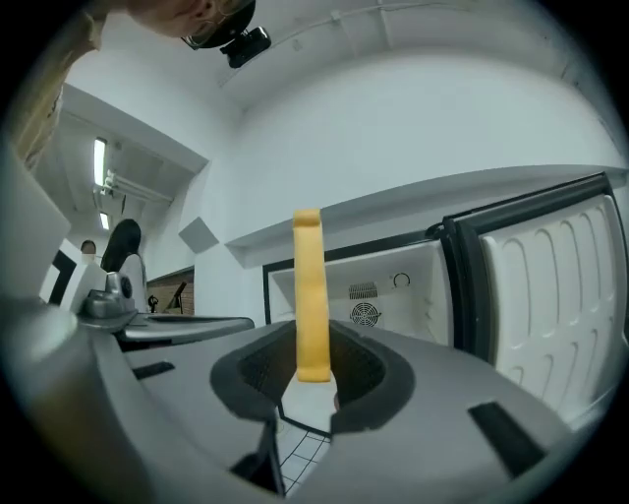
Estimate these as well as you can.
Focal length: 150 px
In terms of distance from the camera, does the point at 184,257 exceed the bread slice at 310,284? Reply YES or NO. YES
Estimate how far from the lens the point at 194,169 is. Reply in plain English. Seen from the camera, the point at 194,169 lies at a depth of 88.8 cm.
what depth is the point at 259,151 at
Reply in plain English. The estimated depth of the point at 259,151 from the camera is 84.1 cm.
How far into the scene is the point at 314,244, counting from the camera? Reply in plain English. The point at 314,244 has a depth from the camera of 10.9 cm.
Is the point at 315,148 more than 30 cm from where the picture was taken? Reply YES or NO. YES
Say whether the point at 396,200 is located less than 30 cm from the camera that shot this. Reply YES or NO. NO
